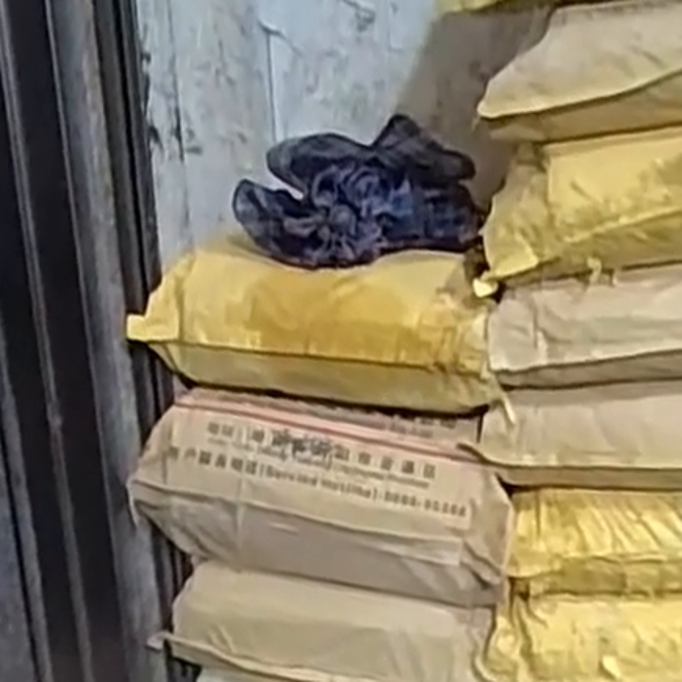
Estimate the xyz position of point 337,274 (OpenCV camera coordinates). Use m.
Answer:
(-0.004, -0.076, 1.334)

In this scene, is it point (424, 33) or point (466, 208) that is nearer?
point (466, 208)

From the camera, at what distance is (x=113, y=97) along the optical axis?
4.408 ft

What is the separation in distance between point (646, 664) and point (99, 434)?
700mm

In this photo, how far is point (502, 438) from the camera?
1.315 m

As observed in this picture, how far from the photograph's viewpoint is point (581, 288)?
1265 millimetres

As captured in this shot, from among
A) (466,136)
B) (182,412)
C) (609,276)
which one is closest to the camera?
(609,276)

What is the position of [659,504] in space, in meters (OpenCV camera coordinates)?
(0.359, 0.184, 1.309)

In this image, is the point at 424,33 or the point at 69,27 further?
the point at 424,33

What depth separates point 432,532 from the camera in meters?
1.337

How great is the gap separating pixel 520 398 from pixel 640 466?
15.2 cm

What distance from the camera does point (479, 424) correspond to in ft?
4.328

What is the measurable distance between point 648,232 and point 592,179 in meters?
0.081

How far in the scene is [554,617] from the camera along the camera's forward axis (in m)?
1.345

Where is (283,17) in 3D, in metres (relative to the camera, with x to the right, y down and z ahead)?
(-0.082, -0.463, 1.692)

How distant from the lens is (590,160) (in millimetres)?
1208

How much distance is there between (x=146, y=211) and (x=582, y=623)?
0.693 m

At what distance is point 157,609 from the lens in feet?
4.806

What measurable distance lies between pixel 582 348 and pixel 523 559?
0.267 m

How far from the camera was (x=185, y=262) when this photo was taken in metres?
1.398

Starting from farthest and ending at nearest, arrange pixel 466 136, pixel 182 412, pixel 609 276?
1. pixel 466 136
2. pixel 182 412
3. pixel 609 276

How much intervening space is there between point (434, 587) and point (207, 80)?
723 mm
